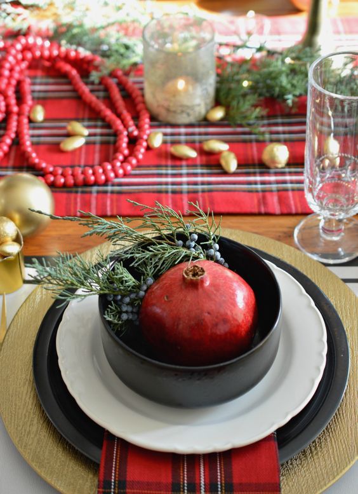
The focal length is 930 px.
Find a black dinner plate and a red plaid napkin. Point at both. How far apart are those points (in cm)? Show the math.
Black dinner plate: pixel (284, 435), depth ≈ 72.2 cm
Red plaid napkin: pixel (189, 470), depth ≈ 70.1 cm
Difference in the image plane ≈ 7.8 cm
Depth difference = 72.2 - 70.1 = 2.1 cm
Total distance = √(difference in the image plane² + depth difference²) = √(7.8² + 2.1²) = 8.1 cm
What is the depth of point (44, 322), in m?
0.816
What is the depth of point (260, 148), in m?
1.150
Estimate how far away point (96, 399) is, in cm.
73.7
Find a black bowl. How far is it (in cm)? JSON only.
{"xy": [209, 376], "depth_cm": 69.1}
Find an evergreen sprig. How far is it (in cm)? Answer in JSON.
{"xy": [131, 256], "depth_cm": 77.8}
